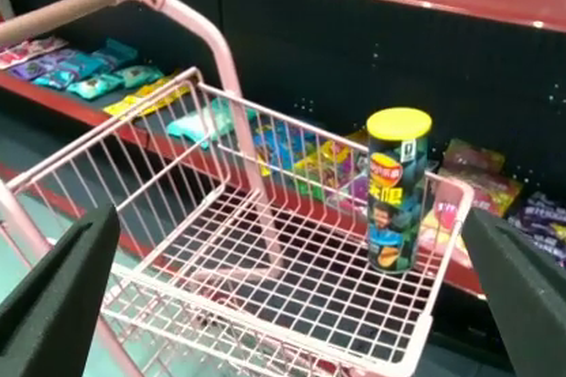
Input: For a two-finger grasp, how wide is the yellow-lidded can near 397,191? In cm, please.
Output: ~6.9 cm
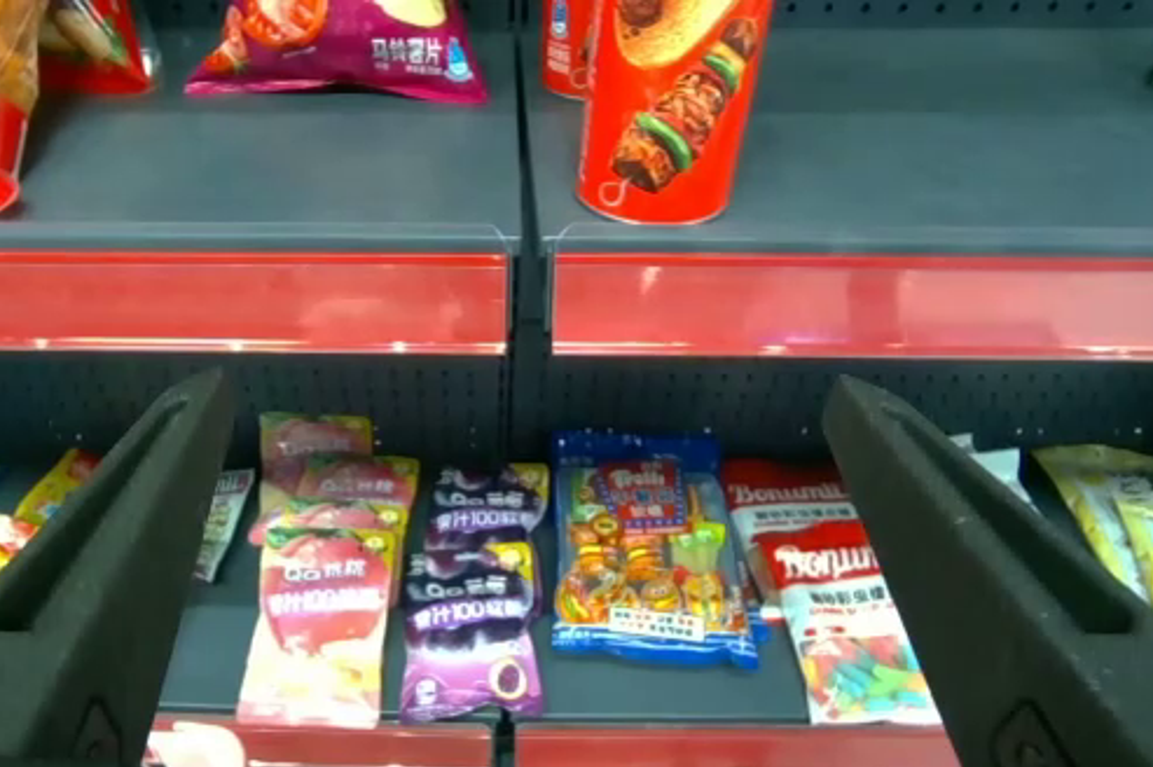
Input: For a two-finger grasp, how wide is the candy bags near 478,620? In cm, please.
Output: ~11.8 cm
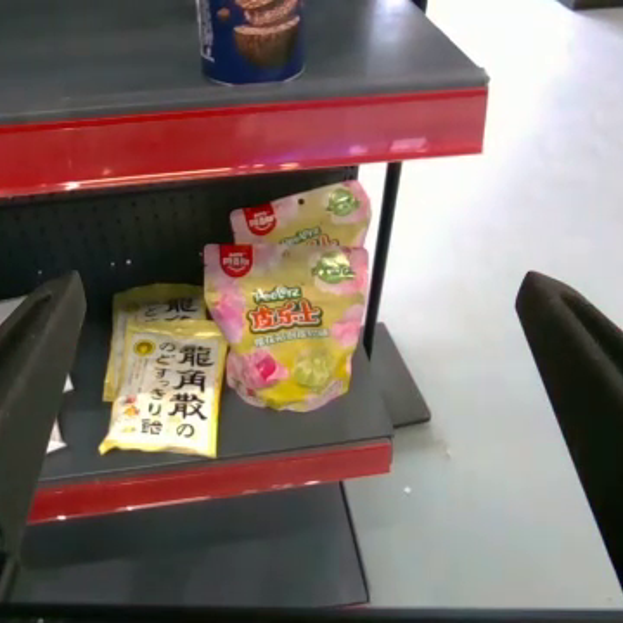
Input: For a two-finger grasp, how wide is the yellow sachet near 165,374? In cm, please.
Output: ~11.7 cm
